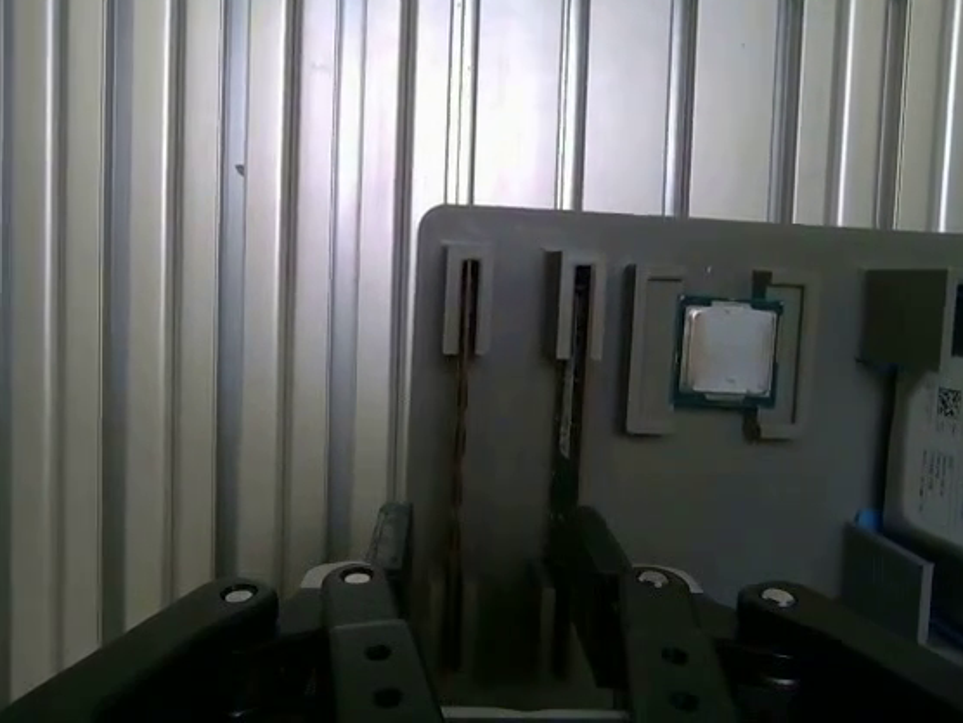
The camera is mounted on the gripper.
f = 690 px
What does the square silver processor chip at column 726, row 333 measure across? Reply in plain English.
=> Roughly 3.3 cm.
